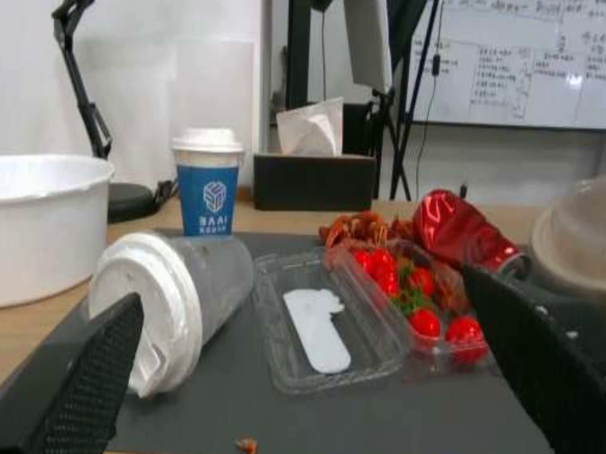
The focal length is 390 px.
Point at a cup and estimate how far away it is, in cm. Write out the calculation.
Pixel: (209, 155)
Endpoints: (179, 182), (236, 182)
Apparent span = 236 − 179 = 57 px
Actual span ≈ 6.7 cm
Distance = focal length × actual span ÷ apparent span = 390 × 6.7 ÷ 57 = 45.8 cm
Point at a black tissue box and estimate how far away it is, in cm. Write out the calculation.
Pixel: (287, 181)
Endpoints: (253, 181), (373, 183)
Apparent span = √((373 − 253)² + (183 − 181)²) = 120 px
Actual span ≈ 22.5 cm
Distance = focal length × actual span ÷ apparent span = 390 × 22.5 ÷ 120 = 73.1 cm
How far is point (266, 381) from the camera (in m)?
0.302
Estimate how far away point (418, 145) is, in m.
2.637
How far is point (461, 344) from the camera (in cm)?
29.8
